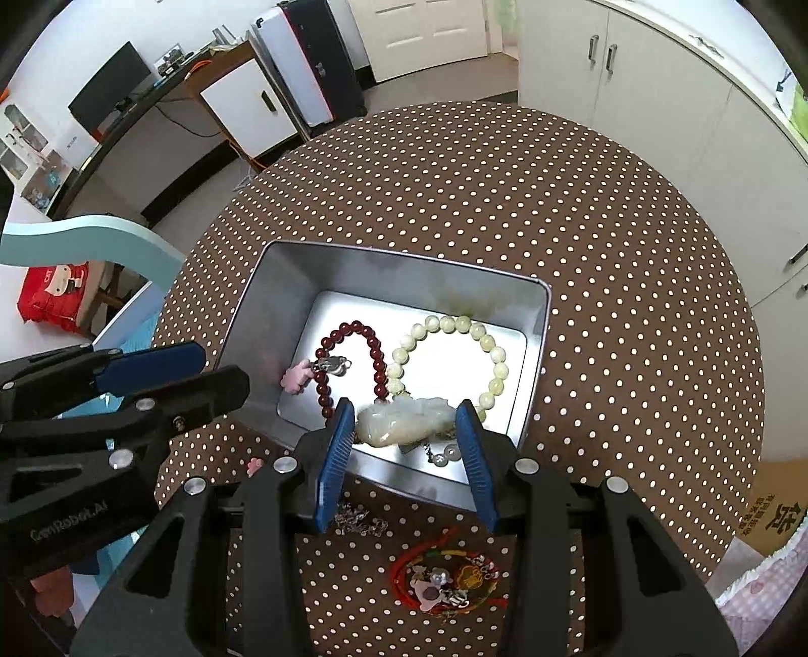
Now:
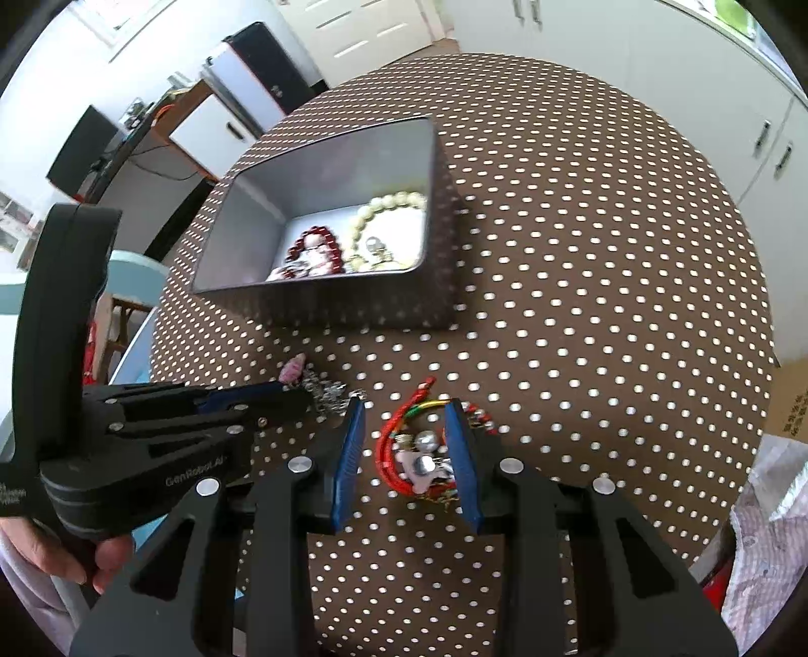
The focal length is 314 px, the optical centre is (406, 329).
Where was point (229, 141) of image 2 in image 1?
[260, 112]
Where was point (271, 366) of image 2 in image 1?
hidden
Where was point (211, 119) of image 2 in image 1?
[246, 84]
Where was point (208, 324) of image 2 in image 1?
hidden
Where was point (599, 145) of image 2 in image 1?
[674, 301]
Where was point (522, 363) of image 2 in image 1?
hidden
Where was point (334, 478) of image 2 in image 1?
on the gripper
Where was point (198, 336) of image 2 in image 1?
hidden
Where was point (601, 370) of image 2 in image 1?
hidden
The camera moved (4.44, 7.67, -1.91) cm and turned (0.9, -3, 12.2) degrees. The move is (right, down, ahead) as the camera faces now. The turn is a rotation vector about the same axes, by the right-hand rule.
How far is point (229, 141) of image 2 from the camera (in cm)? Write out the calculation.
Match in image 1: (260, 112)
Lens distortion: too large to triangulate
Depth by eye ~ 100.8 cm
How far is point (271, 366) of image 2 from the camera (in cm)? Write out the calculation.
Match in image 1: hidden, so can't triangulate
Depth by eye ~ 19.3 cm
